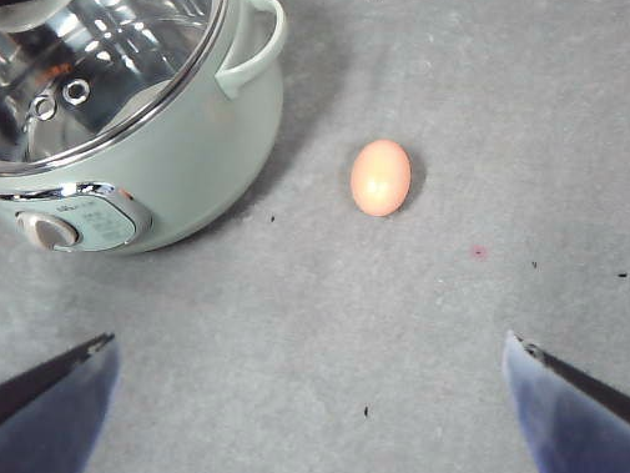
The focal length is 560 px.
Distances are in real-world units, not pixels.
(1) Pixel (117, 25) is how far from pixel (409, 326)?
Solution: 0.326 meters
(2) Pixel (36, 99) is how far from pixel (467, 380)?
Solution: 0.381 meters
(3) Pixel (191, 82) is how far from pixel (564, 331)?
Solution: 0.274 meters
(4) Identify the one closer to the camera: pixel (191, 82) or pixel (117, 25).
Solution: pixel (191, 82)
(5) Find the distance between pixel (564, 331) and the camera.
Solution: 0.350 meters
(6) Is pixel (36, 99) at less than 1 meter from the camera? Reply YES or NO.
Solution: YES
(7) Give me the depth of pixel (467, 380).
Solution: 0.352 meters
